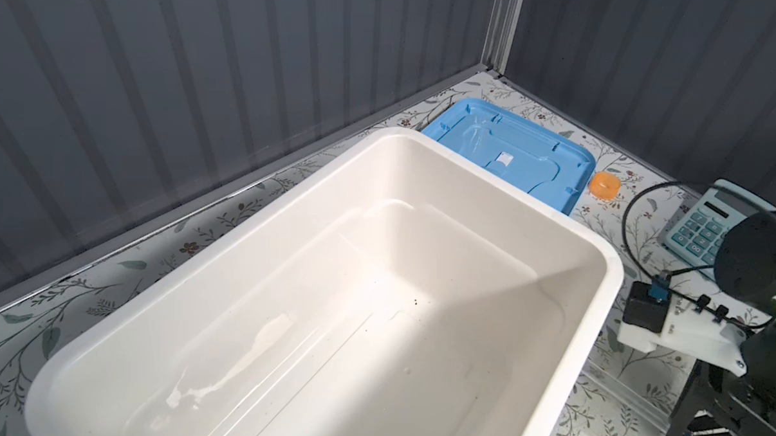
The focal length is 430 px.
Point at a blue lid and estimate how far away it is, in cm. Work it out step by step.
Pixel: (502, 142)
Opposite edges: (446, 110), (585, 187)
Apparent size = sqrt((585 - 446)^2 + (187 - 110)^2) = 159 px
Real size: about 24.8 cm
Depth = focal length * real size / apparent size = 430 * 24.8 / 159 = 67.1 cm
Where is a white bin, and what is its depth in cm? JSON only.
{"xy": [348, 364], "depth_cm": 43.1}
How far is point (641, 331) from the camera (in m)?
0.362
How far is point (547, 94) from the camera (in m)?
0.859
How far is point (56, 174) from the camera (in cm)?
43.9
